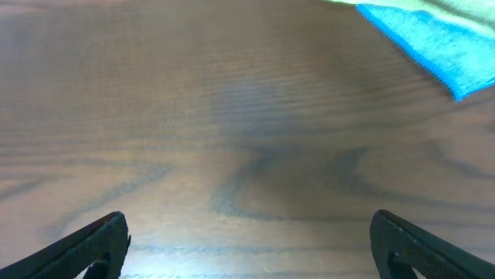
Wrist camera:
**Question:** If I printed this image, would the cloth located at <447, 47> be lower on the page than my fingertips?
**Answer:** no

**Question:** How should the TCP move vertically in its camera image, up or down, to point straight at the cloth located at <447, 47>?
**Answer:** up

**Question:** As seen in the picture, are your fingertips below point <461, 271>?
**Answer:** no

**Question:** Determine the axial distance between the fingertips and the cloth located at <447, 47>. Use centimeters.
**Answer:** 15.7

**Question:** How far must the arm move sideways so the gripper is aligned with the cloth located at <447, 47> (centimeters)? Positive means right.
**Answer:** 17.4

